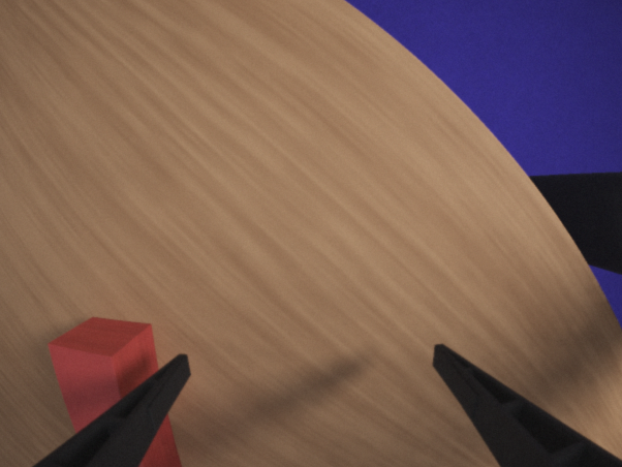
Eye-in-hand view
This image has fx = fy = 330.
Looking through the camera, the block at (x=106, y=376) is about 11.0 centimetres away.
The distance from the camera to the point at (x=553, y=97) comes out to 94.7 centimetres.
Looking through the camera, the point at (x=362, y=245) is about 14.2 centimetres away.
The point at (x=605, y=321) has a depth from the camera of 14.7 centimetres.
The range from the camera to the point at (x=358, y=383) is 15.0 centimetres.
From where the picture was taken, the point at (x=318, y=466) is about 15.7 centimetres away.
